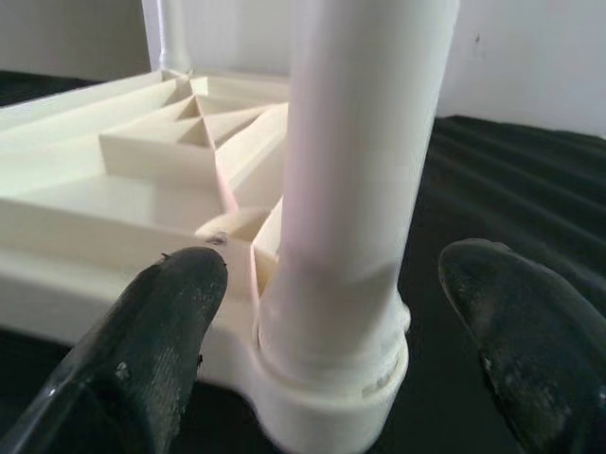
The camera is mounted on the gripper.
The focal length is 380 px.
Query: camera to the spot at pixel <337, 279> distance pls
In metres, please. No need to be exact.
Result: approx. 0.09 meters
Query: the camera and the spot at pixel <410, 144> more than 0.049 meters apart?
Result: yes
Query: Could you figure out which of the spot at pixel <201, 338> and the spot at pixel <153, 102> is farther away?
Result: the spot at pixel <153, 102>
